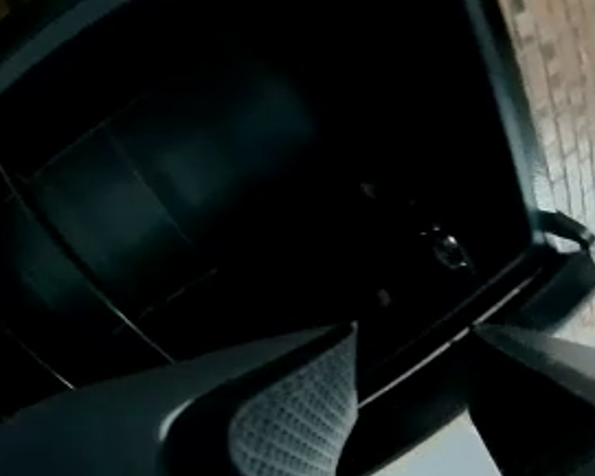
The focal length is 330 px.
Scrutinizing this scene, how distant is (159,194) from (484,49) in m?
0.461

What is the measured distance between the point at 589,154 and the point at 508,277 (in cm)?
73.7

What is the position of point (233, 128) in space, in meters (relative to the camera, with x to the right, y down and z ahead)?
(-0.094, -0.150, 0.464)

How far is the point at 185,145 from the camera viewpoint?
0.468m

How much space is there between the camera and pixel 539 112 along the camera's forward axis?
565mm

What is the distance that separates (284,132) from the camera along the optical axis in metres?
0.474

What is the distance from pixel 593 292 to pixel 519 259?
79mm

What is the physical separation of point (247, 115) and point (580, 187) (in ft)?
2.866

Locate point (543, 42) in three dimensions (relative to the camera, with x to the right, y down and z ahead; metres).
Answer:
(0.502, -0.412, 0.487)

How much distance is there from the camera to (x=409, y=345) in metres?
0.279

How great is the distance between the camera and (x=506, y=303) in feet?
0.838

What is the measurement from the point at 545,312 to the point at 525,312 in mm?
19

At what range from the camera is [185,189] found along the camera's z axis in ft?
1.628

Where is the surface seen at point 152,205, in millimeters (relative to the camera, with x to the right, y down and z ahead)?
(-214, -43, 501)

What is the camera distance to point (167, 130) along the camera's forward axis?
1.498ft

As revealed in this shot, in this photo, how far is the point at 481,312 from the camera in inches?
10.38

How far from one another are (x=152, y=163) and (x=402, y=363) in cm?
41.1

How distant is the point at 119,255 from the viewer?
1.750ft
